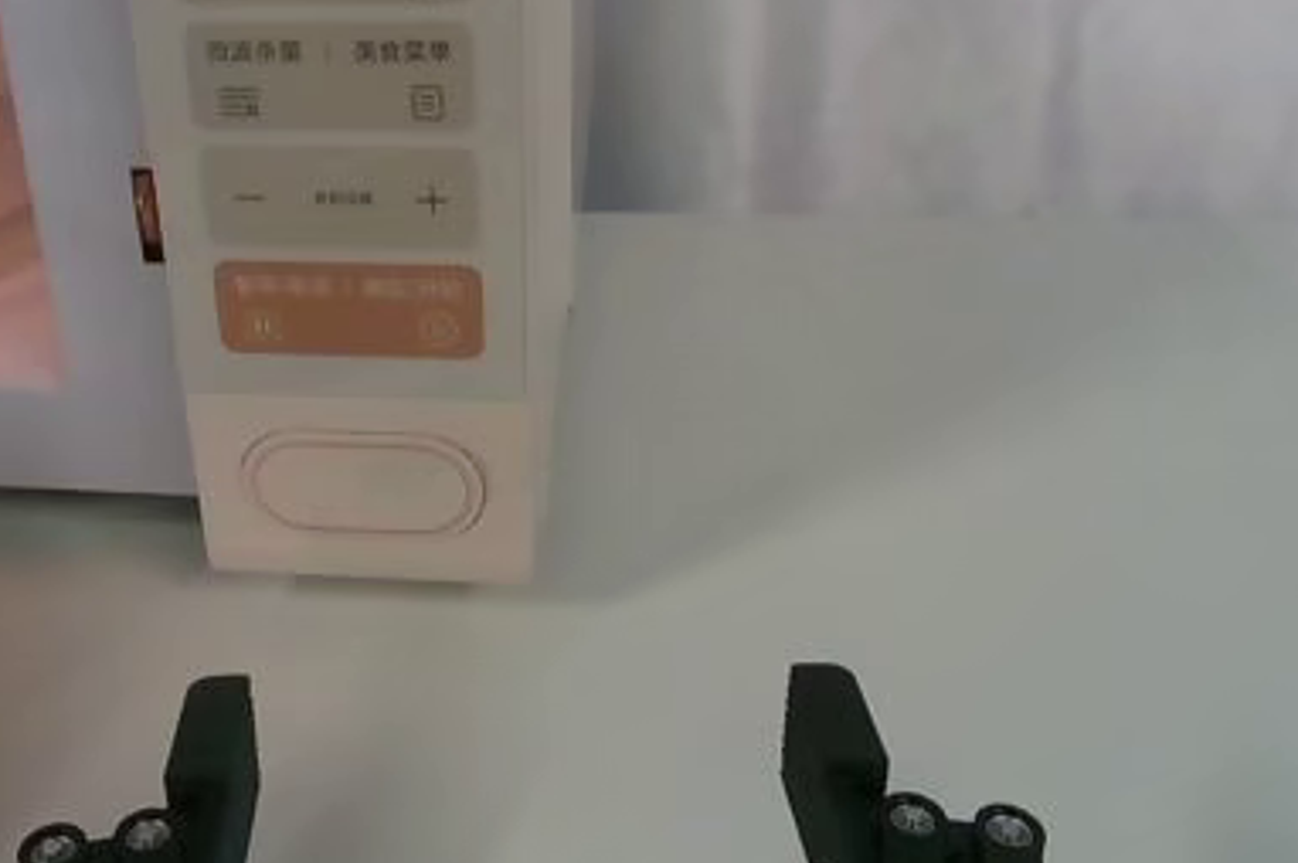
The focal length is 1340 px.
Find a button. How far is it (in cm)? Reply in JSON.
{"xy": [317, 480], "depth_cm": 31.2}
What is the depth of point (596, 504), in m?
0.369
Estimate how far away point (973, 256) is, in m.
0.495
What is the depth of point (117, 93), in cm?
27.4
